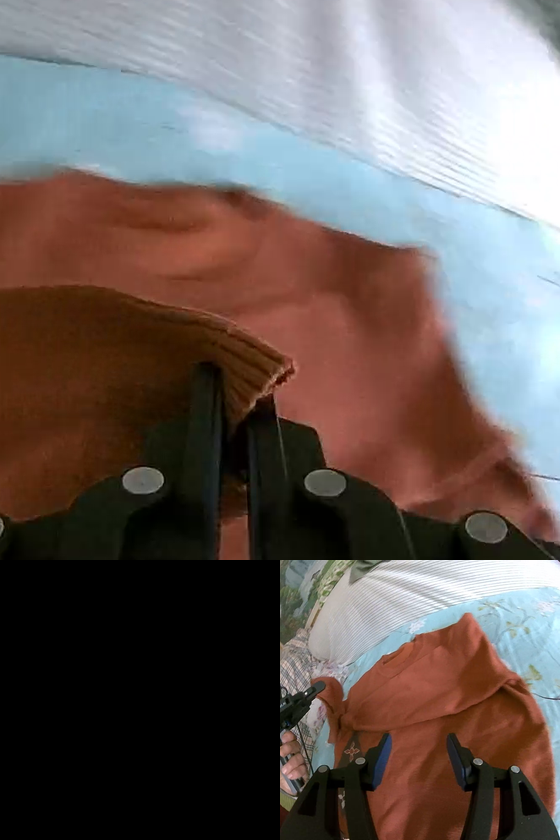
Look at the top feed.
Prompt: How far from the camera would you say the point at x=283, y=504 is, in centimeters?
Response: 7.8 centimeters

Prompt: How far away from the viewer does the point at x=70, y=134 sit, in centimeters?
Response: 33.8 centimeters

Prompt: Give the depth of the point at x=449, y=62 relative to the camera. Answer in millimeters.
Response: 534 millimeters

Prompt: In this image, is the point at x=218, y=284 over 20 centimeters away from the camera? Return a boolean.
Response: true

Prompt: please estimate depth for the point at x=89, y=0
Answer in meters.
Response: 0.354 meters

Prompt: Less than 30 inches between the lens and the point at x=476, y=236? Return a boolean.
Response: true

